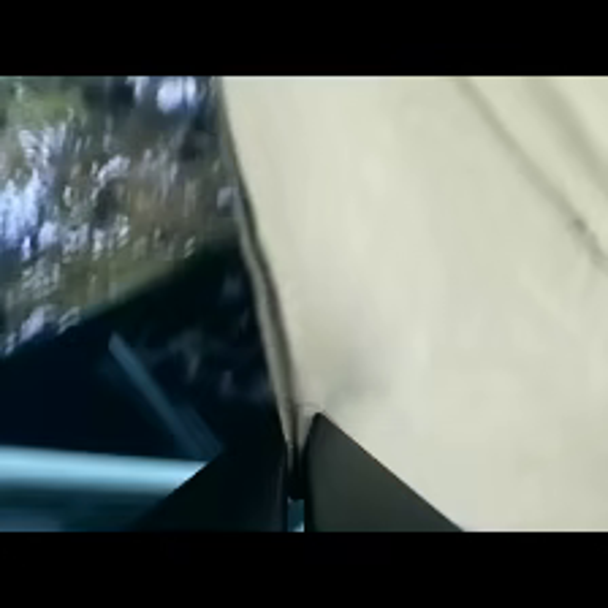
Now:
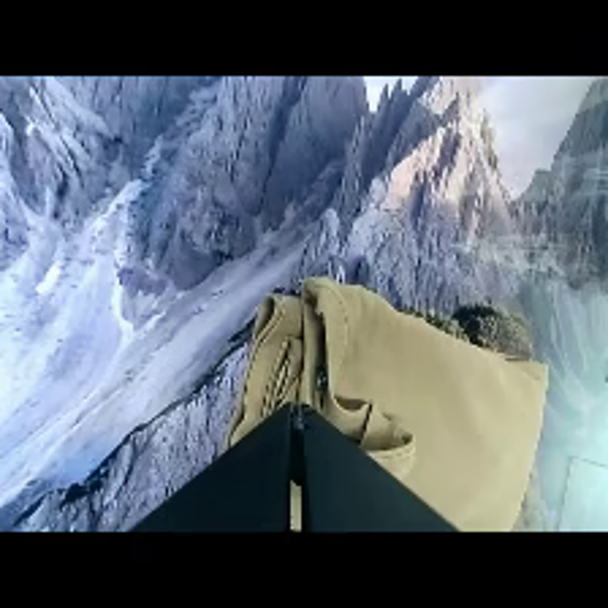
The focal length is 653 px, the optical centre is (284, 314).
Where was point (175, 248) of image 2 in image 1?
out of view
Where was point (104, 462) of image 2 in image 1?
out of view
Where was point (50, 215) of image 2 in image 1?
out of view
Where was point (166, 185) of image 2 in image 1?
out of view
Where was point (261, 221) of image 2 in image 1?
out of view
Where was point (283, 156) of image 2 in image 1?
out of view
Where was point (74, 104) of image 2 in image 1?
out of view
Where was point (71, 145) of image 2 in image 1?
out of view
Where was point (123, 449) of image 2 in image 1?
out of view
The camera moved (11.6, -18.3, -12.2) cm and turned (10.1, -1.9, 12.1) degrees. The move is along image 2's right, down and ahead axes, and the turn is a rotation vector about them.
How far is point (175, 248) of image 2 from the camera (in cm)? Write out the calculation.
Same point in image 1: out of view, so can't triangulate
Estimated depth ≈ 23.8 cm
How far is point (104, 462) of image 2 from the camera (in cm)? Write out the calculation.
Same point in image 1: out of view, so can't triangulate
Estimated depth ≈ 23.0 cm
